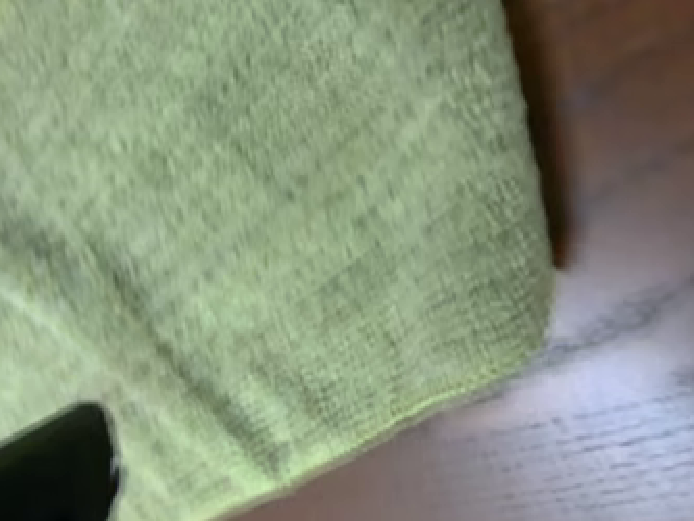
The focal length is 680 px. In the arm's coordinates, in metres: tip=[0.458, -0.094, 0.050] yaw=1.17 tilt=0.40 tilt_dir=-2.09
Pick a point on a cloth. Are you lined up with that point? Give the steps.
Cloth: at (146, 165)
Going straight down, the gripper lands at: (514, 298)
Error right in the picture ~ -0.101 m
Error up in the picture ~ 0.014 m
Picture right, in the arm's axes = (cos(yaw), sin(yaw)) = (cos(1.17), sin(1.17)) = (0.390, 0.921)
Picture up, in the arm's axes = (-sin(yaw), cos(yaw)) = (-0.921, 0.390)
Move = error right * picture right + error up * picture up = -0.101 * (0.390, 0.921) + 0.014 * (-0.921, 0.390) = (-0.052, -0.088) m
Goal = tip + move = (0.458, -0.094) + (-0.052, -0.088) = (0.406, -0.182) m
Length of the move = sqrt((-0.052)**2 + (-0.088)**2) = 0.102 m
Lined up (within 0.02 m)? 0.102 >= 0.02, so no
